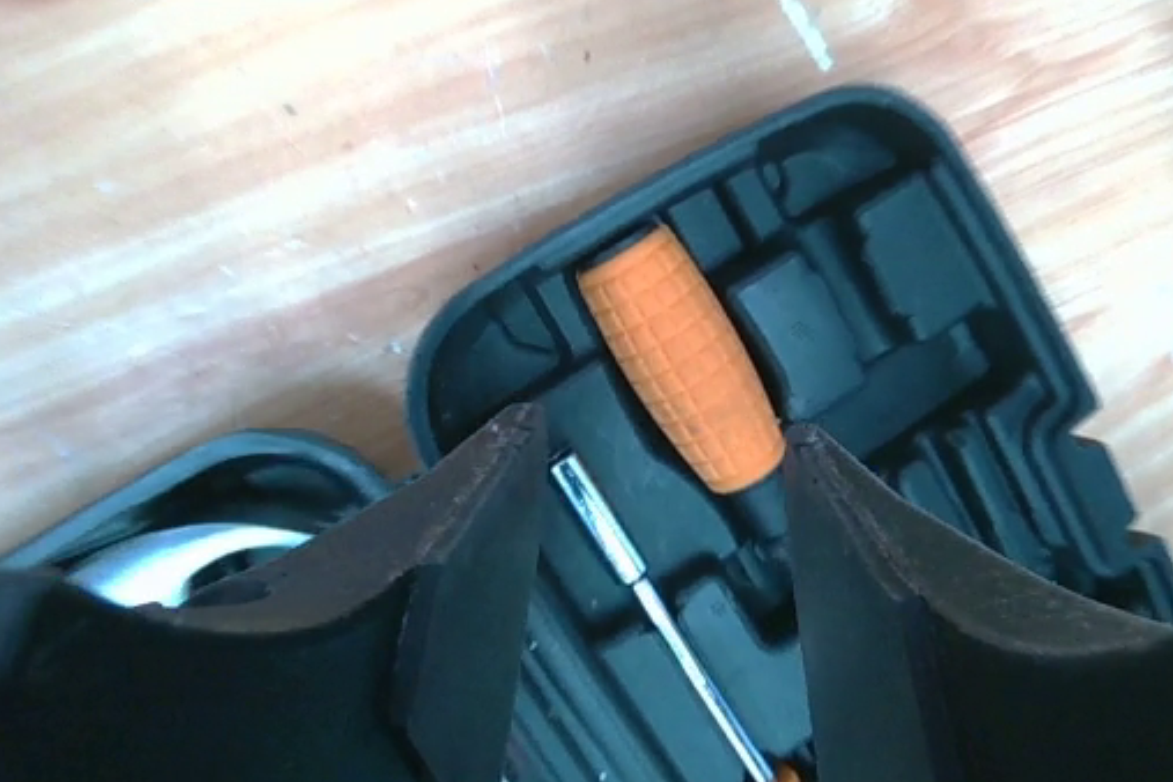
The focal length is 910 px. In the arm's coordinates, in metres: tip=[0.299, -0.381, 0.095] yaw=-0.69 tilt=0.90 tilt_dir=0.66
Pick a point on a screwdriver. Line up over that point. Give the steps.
Screwdriver: at (567, 473)
Going straight down, the gripper lands at: (590, 402)
Error right in the picture: about -0.006 m
Error up in the picture: about -0.015 m
Picture right, in the arm's axes = (cos(yaw), sin(yaw)) = (cos(-0.69), sin(-0.69)) = (0.771, -0.637)
Picture up, in the arm's axes = (-sin(yaw), cos(yaw)) = (0.637, 0.771)
Move = error right * picture right + error up * picture up = -0.006 * (0.771, -0.637) + (-0.015) * (0.637, 0.771) = (-0.014, -0.008) m
Target = tip + move = (0.299, -0.381) + (-0.014, -0.008) = (0.285, -0.389) m
Length of the move = sqrt((-0.014)^2 + (-0.008)^2) = 0.016 m
Lined up already (within 0.02 m)? 0.016 < 0.02, so yes
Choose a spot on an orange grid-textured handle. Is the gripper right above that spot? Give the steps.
Orange grid-textured handle: at (665, 327)
Going straight down, the gripper lands at: (590, 402)
Error right in the picture: about 0.013 m
Error up in the picture: about 0.019 m
Picture right, in the arm's axes = (cos(yaw), sin(yaw)) = (cos(-0.69), sin(-0.69)) = (0.771, -0.637)
Picture up, in the arm's axes = (-sin(yaw), cos(yaw)) = (0.637, 0.771)
Move = error right * picture right + error up * picture up = 0.013 * (0.771, -0.637) + 0.019 * (0.637, 0.771) = (0.022, 0.006) m
Target = tip + move = (0.299, -0.381) + (0.022, 0.006) = (0.321, -0.375) m
Length of the move = sqrt(0.022^2 + 0.006^2) = 0.023 m
Lined up (within 0.02 m)? 0.023 >= 0.02, so no
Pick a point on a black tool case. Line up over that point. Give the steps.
Black tool case: at (845, 234)
Going straight down, the gripper lands at: (590, 402)
Error right in the picture: about 0.060 m
Error up in the picture: about 0.042 m
Picture right, in the arm's axes = (cos(yaw), sin(yaw)) = (cos(-0.69), sin(-0.69)) = (0.771, -0.637)
Picture up, in the arm's axes = (-sin(yaw), cos(yaw)) = (0.637, 0.771)
Move = error right * picture right + error up * picture up = 0.060 * (0.771, -0.637) + 0.042 * (0.637, 0.771) = (0.073, -0.006) m
Target = tip + move = (0.299, -0.381) + (0.073, -0.006) = (0.372, -0.387) m
Length of the move = sqrt(0.073^2 + (-0.006)^2) = 0.073 m
Lined up already (within 0.02 m)? 0.073 >= 0.02, so no
